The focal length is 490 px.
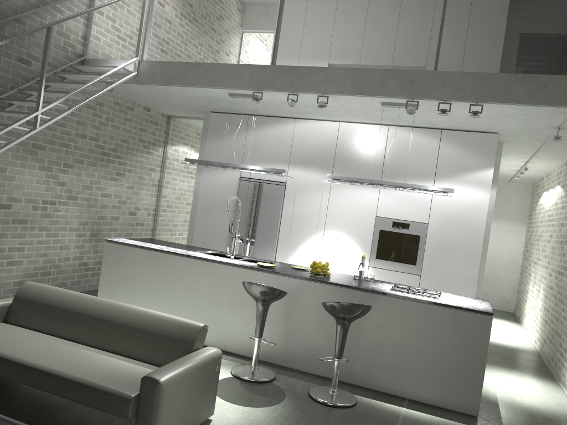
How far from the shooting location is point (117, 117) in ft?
24.6

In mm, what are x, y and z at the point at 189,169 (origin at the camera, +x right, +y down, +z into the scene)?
(-1634, -757, 8546)

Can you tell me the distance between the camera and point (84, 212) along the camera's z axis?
7134mm

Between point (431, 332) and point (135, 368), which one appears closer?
point (135, 368)

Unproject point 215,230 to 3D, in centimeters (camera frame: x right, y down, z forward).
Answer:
(-106, 28, 761)

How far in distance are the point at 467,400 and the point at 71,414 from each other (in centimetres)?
338

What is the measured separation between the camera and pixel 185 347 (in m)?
3.61

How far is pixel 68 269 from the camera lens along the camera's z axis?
699 cm

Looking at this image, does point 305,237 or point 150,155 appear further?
point 150,155

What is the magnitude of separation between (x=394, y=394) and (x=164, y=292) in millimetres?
2753

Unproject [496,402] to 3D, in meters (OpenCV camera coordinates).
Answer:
(2.17, 1.94, 5.00)

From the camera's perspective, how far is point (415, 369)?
4.69m

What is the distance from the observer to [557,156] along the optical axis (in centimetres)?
741

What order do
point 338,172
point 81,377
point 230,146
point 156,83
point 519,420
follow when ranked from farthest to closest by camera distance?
point 230,146
point 338,172
point 156,83
point 519,420
point 81,377

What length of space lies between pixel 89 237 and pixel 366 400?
15.6 ft

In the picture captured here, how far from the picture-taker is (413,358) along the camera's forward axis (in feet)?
15.4

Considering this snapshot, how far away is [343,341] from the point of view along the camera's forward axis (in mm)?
4445

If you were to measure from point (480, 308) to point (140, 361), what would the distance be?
3.10m

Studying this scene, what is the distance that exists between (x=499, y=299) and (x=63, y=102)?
32.6ft

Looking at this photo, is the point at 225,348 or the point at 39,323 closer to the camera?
the point at 39,323

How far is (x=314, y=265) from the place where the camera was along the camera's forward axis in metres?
5.37

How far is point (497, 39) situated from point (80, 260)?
7604 millimetres

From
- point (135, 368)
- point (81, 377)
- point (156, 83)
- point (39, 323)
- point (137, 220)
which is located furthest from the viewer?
point (137, 220)
